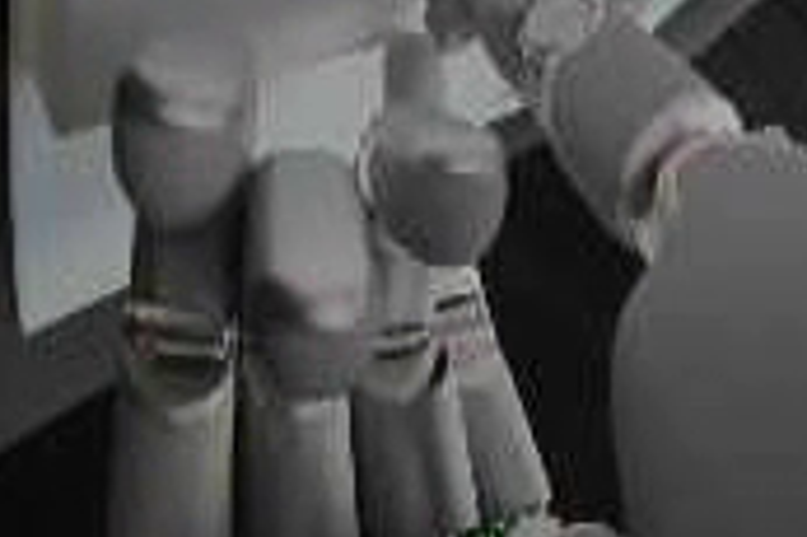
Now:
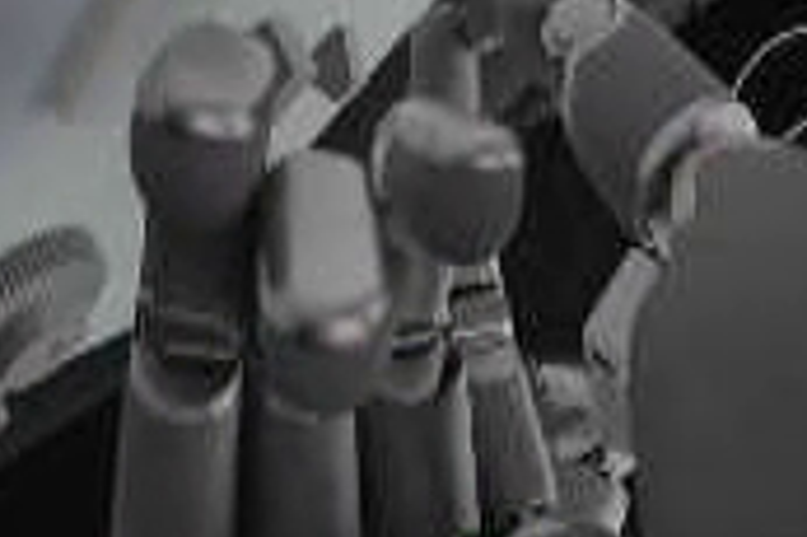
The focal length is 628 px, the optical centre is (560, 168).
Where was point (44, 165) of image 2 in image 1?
out of view
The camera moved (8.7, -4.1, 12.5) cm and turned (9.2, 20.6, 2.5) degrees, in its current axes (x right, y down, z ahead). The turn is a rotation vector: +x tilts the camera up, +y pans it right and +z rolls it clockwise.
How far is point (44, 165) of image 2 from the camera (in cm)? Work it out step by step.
Match in image 1: out of view, so can't triangulate
Depth: about 13.5 cm
